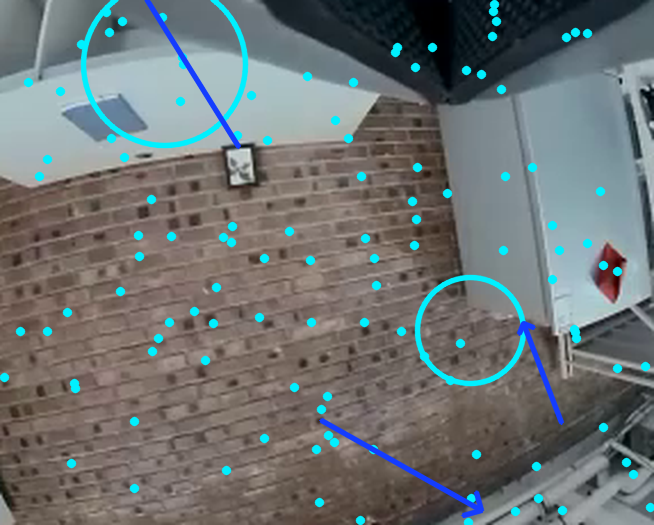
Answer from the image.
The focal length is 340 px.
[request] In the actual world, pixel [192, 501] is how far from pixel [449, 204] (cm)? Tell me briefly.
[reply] Around 153 cm, point to point.
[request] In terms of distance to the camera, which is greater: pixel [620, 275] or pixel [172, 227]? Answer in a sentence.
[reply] Pixel [172, 227] is the more distant one.
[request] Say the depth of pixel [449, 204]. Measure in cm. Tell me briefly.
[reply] Somewhere near 135 cm.
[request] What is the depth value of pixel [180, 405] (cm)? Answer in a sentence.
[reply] I'd estimate 119 cm.
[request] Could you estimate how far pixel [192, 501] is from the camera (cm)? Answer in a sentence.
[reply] It's roughly 118 cm from the lens.
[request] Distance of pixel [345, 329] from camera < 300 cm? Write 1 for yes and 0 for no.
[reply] 1
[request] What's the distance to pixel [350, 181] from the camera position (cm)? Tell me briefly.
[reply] 129 cm or so.
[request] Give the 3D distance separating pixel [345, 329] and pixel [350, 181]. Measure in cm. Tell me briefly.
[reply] Around 55 cm.
